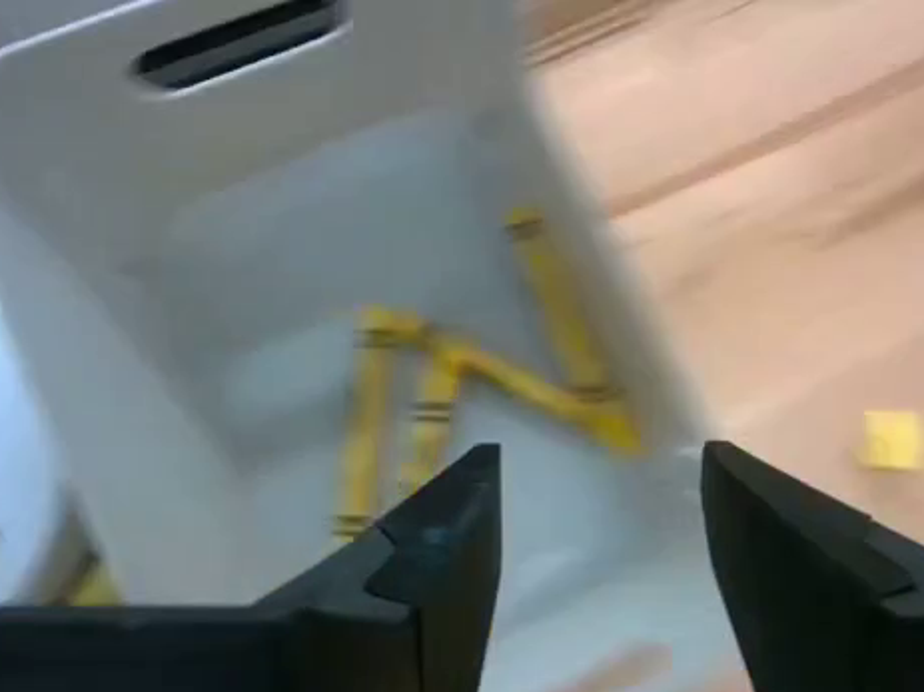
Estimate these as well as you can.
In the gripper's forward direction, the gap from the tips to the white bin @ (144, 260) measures 99 millimeters.
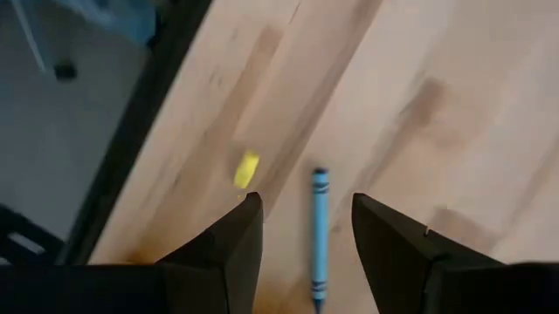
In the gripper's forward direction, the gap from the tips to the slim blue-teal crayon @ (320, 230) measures 48 millimeters.
